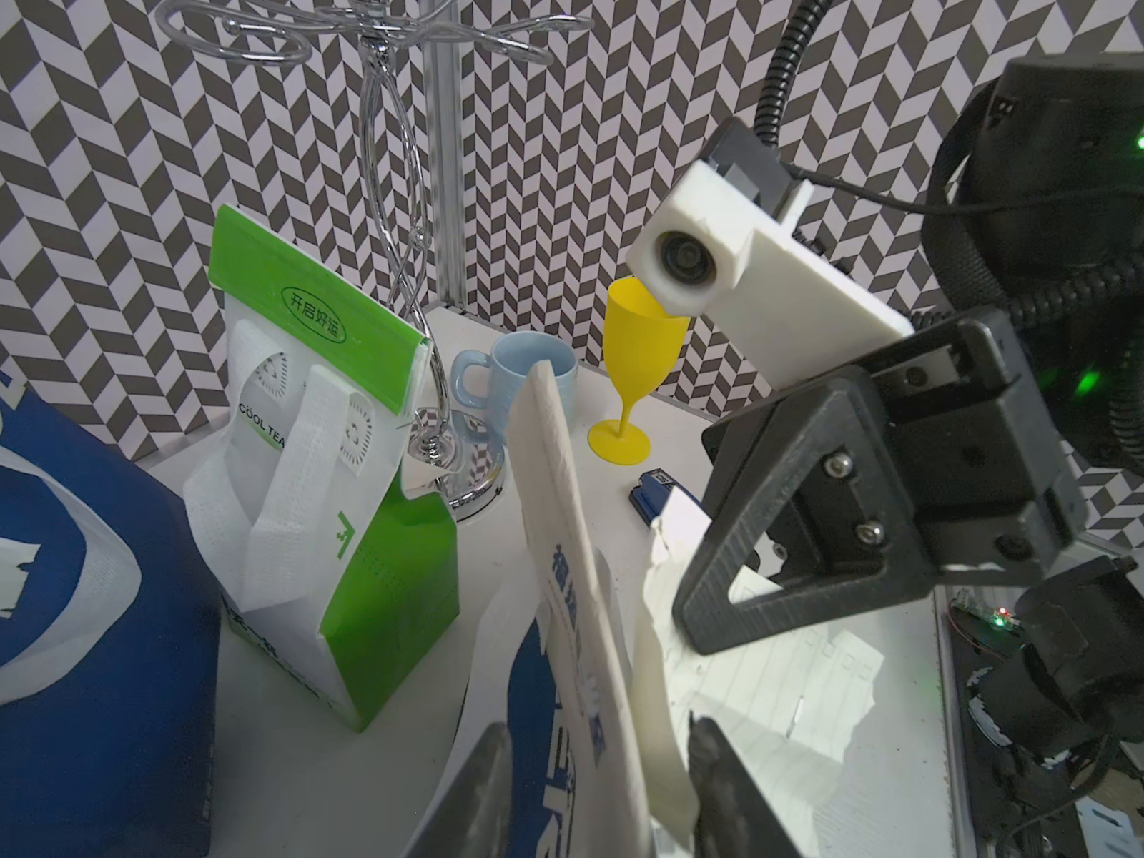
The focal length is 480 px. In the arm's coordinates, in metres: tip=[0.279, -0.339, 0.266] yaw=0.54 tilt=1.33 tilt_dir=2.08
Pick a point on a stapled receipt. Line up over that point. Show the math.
Stapled receipt: pixel (786, 692)
Where the gripper would land: (580, 732)
Gap right in the image ≈ 0.062 m
Gap up in the image ≈ 0.024 m
Image right, in the arm's axes = (cos(yaw), sin(yaw)) = (cos(0.54), sin(0.54)) = (0.858, 0.514)
Image up, in the arm's axes = (-sin(yaw), cos(yaw)) = (-0.514, 0.858)
Move = gap right × image right + gap up × image up = 0.062 × (0.858, 0.514) + 0.024 × (-0.514, 0.858) = (0.041, 0.052) m
Target = tip + move = (0.279, -0.339) + (0.041, 0.052) = (0.320, -0.287) m
Distance to move = √(0.041² + 0.052²) = 0.066 m
Lined up to begin with (within 0.02 m)? 0.066 ≥ 0.02, so no
